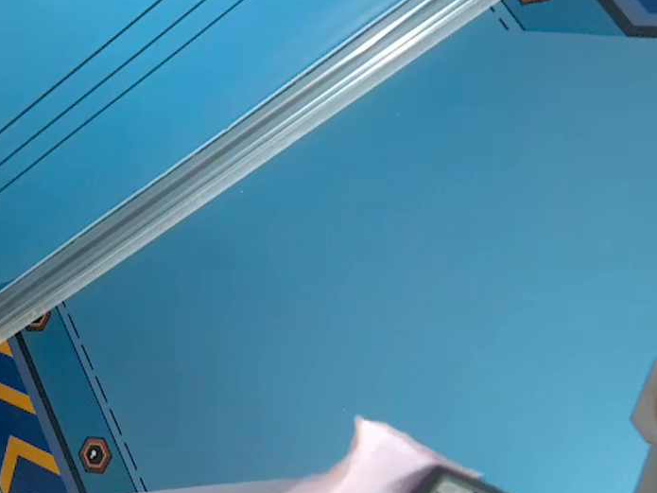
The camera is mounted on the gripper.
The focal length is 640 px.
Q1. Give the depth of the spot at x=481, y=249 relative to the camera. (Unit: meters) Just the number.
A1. 0.758

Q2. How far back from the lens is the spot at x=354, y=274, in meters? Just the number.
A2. 0.764

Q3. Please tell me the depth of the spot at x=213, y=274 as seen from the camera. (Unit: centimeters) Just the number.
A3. 77.9

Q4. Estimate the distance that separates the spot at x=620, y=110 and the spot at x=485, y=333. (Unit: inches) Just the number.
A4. 9.4

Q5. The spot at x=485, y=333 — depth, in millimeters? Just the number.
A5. 743

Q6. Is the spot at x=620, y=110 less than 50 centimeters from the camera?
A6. No.

